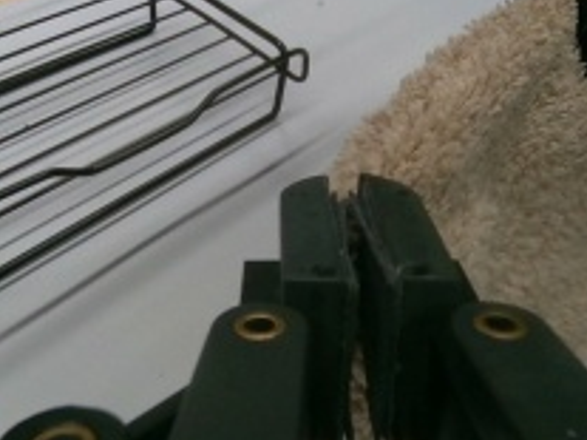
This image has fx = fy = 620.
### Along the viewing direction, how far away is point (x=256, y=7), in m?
roughly 0.405 metres

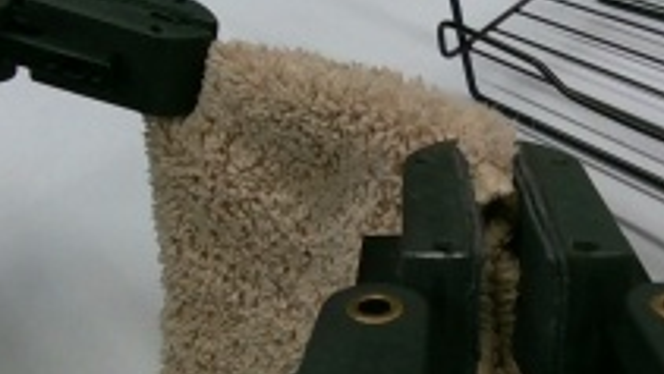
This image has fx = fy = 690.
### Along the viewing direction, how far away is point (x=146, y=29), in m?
roughly 0.160 metres

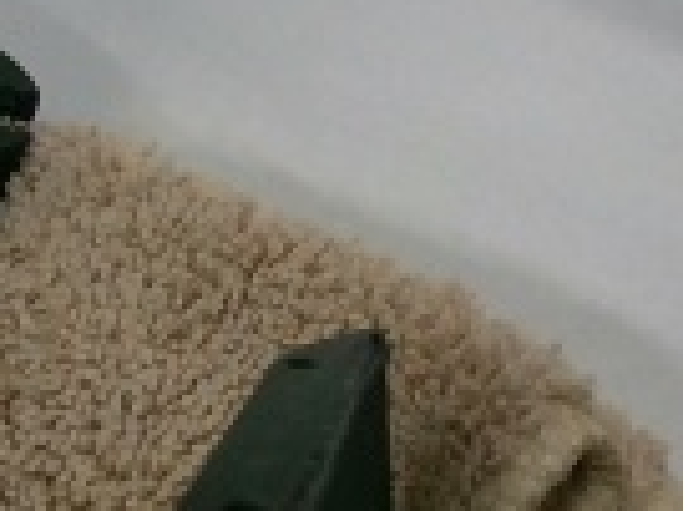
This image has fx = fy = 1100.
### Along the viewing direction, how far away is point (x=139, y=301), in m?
roughly 0.129 metres

